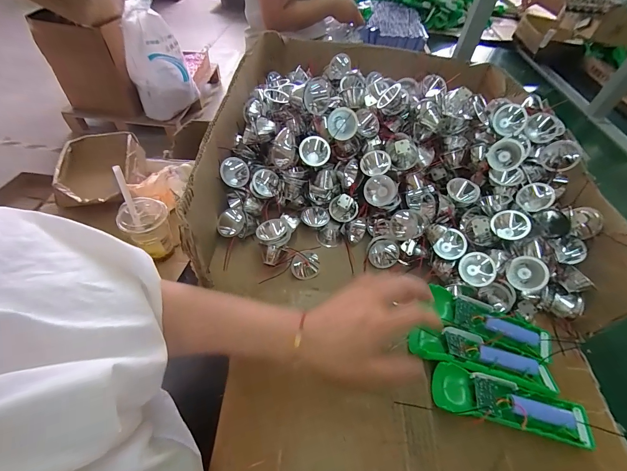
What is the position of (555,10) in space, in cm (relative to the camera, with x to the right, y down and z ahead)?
(83.9, -78.0, 102.3)

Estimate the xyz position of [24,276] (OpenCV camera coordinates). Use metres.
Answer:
(-0.172, 0.024, 0.177)

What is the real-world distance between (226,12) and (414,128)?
7.496ft

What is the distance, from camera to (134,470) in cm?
19.9

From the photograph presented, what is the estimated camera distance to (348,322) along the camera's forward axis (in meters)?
0.272

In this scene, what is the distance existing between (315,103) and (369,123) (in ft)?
0.268

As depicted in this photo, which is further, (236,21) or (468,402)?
(236,21)

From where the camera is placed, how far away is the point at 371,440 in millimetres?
310

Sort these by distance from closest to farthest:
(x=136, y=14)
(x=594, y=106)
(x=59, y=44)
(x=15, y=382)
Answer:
(x=15, y=382), (x=594, y=106), (x=136, y=14), (x=59, y=44)

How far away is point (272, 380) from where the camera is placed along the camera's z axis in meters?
0.335

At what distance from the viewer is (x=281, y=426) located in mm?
316

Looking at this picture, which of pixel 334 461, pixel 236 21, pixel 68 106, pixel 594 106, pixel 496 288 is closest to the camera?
pixel 334 461

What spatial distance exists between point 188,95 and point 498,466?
167.3 centimetres

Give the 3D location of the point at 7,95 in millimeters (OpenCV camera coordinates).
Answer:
(-1225, -560, 1189)

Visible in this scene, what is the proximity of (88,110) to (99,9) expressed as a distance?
53.1 centimetres

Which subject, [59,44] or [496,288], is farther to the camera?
[59,44]

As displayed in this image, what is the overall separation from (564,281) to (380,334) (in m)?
0.273

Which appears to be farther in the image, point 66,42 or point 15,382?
point 66,42

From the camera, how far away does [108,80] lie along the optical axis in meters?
1.292

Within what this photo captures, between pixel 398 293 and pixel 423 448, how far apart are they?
17.4 cm

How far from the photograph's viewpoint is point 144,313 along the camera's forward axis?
0.250 meters

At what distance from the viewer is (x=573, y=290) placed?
1.181ft

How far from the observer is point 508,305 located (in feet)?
1.237
